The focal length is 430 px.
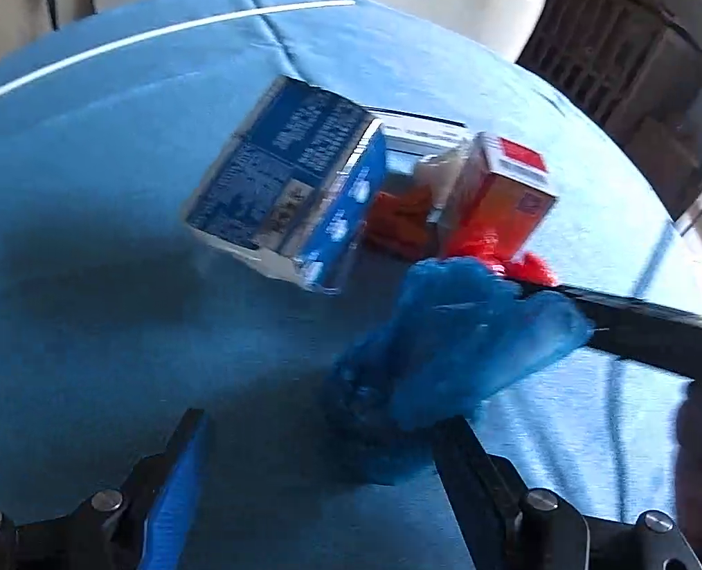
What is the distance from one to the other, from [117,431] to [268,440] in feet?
0.23

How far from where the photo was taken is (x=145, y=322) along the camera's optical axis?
194 millimetres

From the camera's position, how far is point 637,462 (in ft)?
0.70

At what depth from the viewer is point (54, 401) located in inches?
6.17

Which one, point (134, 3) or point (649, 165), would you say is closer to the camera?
point (134, 3)

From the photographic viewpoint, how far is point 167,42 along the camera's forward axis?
382 millimetres

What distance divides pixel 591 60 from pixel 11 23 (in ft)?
7.00

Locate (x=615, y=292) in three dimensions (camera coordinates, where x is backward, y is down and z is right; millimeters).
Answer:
(-304, 4, 220)

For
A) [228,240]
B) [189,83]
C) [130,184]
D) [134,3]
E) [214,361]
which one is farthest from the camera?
[134,3]

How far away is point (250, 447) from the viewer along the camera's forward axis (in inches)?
6.79

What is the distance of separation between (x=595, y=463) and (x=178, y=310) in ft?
0.83

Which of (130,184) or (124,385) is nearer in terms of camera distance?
(124,385)

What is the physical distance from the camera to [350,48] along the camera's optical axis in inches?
17.77

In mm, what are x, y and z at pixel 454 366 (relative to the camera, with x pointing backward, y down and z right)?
(-123, 24, 31)

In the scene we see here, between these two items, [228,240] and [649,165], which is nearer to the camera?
[228,240]

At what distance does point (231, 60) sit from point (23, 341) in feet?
1.09

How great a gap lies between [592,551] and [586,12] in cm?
225.6

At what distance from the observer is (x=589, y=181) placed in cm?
40.6

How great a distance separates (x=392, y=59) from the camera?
459mm

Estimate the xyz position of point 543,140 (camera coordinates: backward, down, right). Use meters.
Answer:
(-0.431, -0.166, 0.220)

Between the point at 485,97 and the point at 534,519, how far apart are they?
0.49 m

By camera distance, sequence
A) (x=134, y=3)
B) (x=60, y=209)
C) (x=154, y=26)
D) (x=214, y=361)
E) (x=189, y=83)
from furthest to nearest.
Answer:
(x=134, y=3), (x=154, y=26), (x=189, y=83), (x=60, y=209), (x=214, y=361)

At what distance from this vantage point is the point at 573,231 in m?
0.34
